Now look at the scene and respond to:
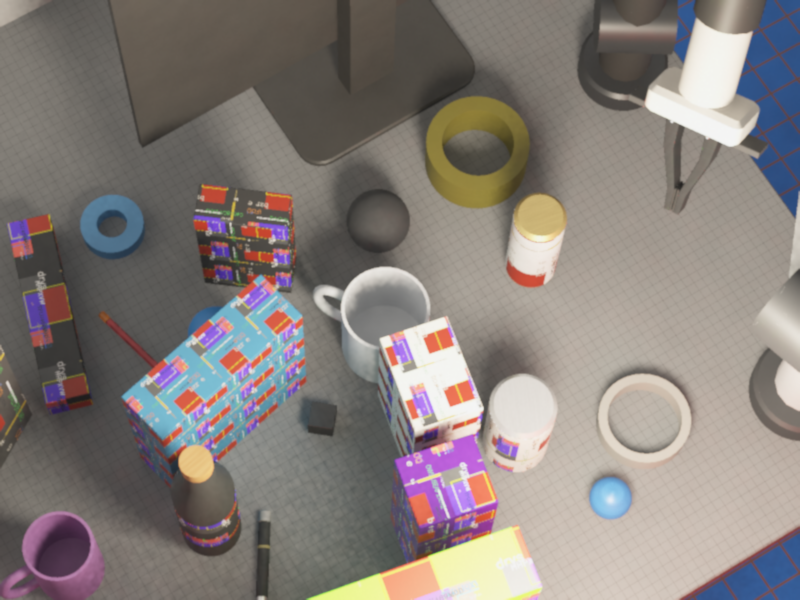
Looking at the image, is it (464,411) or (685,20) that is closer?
(464,411)

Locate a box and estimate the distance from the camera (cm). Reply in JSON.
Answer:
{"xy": [219, 380], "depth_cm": 194.8}

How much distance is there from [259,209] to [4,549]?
1.397 feet

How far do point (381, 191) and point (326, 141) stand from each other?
0.358 feet

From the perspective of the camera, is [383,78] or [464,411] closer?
[464,411]

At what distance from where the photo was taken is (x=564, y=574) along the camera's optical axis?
2.091 meters

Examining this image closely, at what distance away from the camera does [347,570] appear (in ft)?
6.849

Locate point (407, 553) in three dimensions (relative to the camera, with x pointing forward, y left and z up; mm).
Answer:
(2055, -7, -248)

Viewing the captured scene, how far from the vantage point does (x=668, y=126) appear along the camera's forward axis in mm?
1800

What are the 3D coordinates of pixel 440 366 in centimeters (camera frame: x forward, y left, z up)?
(198.6, -3.8, -6.3)

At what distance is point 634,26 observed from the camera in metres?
2.142

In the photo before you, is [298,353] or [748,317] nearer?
[298,353]

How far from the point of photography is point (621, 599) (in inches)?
82.00

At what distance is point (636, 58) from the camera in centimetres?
220.2

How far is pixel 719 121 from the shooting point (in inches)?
69.01

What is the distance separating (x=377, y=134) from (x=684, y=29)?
116.5 centimetres

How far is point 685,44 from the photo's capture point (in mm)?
3278

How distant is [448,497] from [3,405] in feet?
1.490
